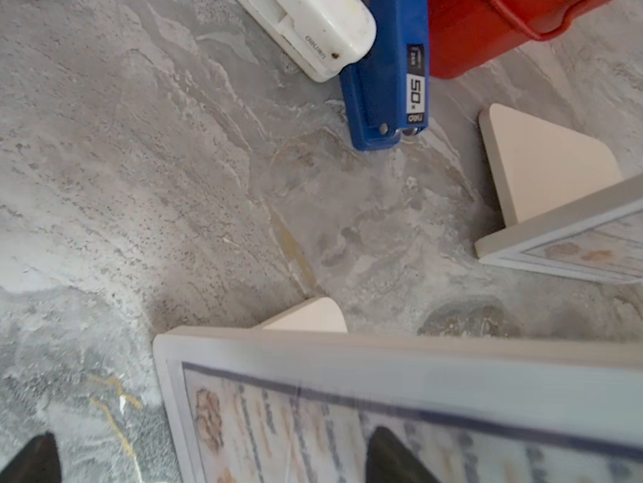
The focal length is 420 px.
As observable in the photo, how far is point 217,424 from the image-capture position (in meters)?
0.164

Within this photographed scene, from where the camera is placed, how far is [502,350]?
9.6 centimetres

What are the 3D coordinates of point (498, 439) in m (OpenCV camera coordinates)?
(0.033, 0.036, 0.099)

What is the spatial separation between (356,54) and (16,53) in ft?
0.548

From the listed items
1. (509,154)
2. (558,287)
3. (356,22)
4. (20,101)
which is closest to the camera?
(20,101)

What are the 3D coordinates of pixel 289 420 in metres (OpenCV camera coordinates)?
(-0.011, 0.051, 0.136)

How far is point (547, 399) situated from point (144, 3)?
0.701ft

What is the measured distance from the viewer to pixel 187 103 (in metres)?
0.204

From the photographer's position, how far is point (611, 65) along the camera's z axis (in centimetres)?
43.6

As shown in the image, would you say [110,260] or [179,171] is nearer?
[110,260]

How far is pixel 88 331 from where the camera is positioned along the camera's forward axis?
171 mm

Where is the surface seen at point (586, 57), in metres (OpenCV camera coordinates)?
(0.213, -0.147, 0.416)

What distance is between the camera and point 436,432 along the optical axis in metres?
0.106

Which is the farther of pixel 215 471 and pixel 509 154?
pixel 509 154

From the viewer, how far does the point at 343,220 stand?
25.7 centimetres

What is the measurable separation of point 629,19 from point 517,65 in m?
0.175

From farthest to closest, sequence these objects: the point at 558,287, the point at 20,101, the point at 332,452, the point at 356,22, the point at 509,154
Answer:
the point at 558,287 > the point at 509,154 > the point at 356,22 > the point at 20,101 > the point at 332,452

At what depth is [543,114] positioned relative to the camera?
0.375 meters

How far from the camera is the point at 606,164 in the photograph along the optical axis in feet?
1.340

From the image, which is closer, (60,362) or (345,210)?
(60,362)

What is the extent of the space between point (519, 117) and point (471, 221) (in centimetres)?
8.5

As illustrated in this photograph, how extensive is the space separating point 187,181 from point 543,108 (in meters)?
0.297

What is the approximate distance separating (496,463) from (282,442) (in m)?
0.065
